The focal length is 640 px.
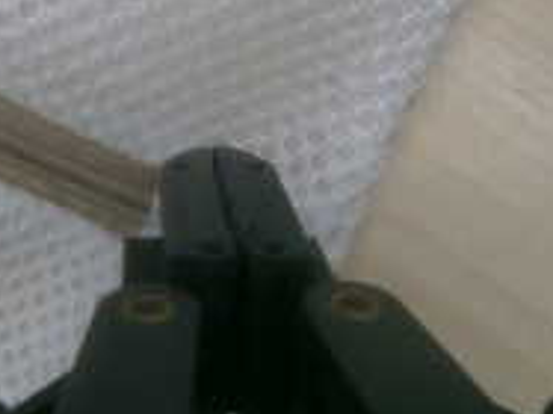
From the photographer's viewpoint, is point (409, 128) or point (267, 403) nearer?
point (267, 403)

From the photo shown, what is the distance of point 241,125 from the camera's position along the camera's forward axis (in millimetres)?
95

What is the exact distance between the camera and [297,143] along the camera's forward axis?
0.095 meters

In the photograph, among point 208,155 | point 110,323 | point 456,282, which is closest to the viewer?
point 110,323

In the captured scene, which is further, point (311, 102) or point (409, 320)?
point (311, 102)

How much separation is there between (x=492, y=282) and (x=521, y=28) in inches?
1.60

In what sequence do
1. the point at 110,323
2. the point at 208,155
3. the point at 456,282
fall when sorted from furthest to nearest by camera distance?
the point at 456,282 > the point at 208,155 > the point at 110,323

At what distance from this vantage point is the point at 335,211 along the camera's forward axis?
0.351 feet

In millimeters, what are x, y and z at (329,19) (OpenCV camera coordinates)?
(8, -28, 98)

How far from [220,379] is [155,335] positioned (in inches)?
0.58

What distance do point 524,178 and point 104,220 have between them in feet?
0.219

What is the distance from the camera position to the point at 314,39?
0.096m

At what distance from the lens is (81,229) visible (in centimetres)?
9.5

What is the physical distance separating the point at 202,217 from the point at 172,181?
0.011 metres

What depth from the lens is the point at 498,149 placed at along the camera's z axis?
111 millimetres

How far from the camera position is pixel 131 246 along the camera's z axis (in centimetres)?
8.0

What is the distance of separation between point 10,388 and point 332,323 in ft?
0.194

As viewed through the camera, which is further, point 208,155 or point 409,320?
point 208,155

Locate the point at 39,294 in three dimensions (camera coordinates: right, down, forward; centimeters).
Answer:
(-3.7, 1.4, 9.6)

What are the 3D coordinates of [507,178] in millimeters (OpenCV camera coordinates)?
(36, -5, 111)

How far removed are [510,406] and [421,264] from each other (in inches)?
1.03

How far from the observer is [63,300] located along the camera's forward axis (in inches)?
3.80

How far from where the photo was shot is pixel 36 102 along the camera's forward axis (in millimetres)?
93
